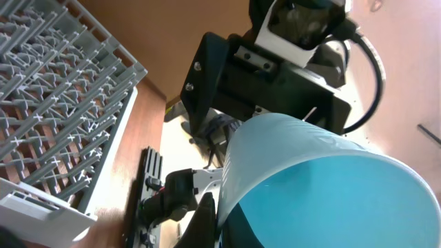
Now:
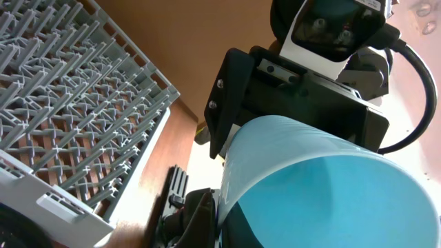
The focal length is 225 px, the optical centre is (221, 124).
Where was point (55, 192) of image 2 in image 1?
[20, 190]
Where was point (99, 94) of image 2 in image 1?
[55, 73]
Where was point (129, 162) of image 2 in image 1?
[100, 149]
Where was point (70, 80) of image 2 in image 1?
[16, 58]
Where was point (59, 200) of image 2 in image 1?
[25, 197]
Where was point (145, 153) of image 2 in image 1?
[116, 137]
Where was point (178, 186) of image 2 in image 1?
[153, 168]
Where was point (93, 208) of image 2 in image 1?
[66, 201]
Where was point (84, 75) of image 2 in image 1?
[33, 52]
